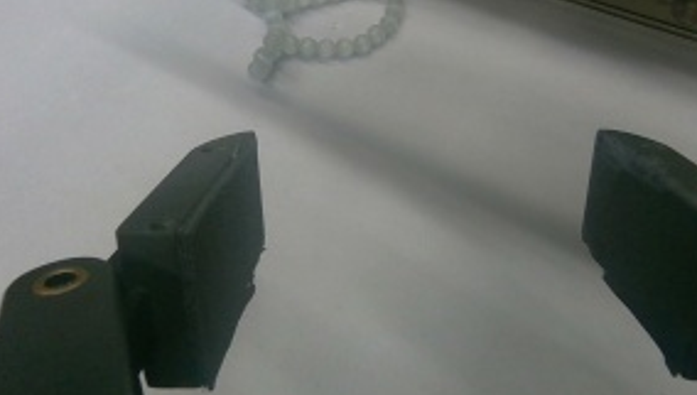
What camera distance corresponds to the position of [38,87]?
17.3 cm

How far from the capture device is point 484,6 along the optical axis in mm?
172

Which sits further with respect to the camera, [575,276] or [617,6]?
[617,6]

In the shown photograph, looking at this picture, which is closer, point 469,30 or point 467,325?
point 467,325

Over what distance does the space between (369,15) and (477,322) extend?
0.11m

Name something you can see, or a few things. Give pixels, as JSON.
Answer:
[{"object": "pale bead bracelet", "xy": [315, 15]}]

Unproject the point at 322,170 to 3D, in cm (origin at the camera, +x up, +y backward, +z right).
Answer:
(0.7, -14.6, -0.7)

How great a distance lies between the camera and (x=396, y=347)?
0.395ft

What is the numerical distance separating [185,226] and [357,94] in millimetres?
97

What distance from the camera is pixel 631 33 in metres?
0.16

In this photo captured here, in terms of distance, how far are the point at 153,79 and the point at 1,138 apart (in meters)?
0.05

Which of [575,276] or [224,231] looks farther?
[575,276]

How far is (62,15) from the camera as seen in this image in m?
0.19

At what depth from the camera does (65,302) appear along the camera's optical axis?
2.62 inches

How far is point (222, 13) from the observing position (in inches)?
7.17

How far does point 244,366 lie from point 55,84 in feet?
0.37

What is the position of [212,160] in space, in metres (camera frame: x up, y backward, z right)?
(0.006, -0.090, -0.022)

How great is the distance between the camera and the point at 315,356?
4.77 inches
